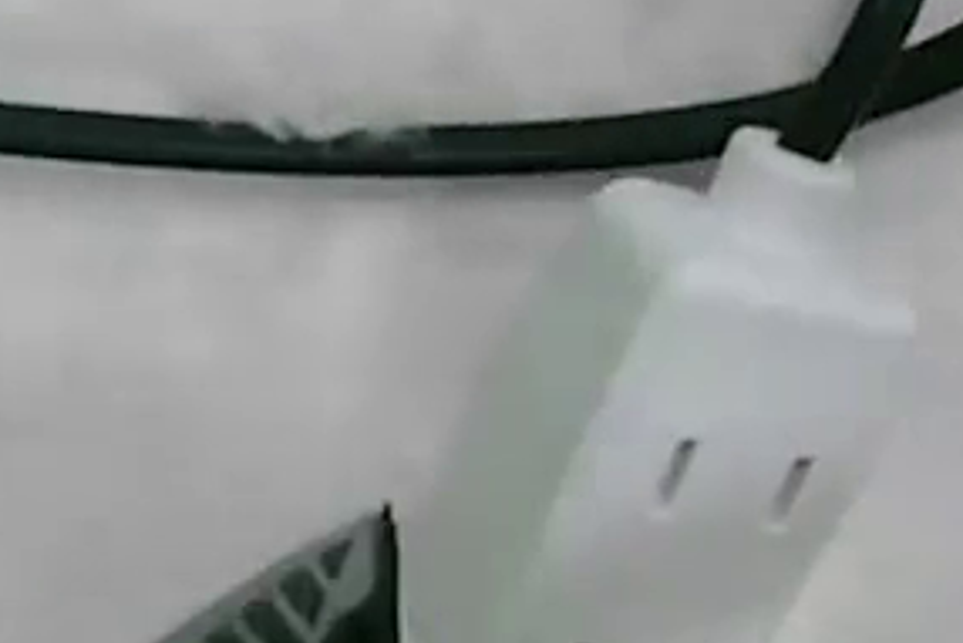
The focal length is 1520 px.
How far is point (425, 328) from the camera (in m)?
0.152
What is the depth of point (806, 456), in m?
0.130
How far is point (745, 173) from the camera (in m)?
0.130
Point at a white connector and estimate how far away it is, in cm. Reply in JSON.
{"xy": [671, 425], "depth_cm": 12.5}
